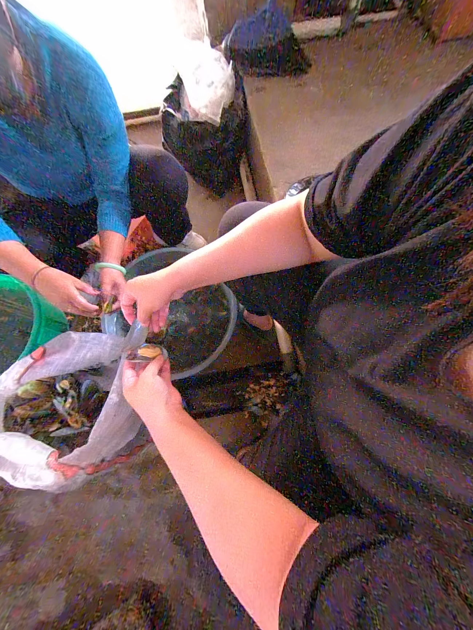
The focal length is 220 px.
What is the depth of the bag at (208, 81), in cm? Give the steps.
Endpoints: (193, 39), (217, 125)
Actual size ≈ 34.2 cm
Size in pixels = √((217 − 193)² + (125 − 39)²) = 89 px
Depth = focal length × actual size / size in pixels = 220 × 34.2 / 89 = 84.5 cm
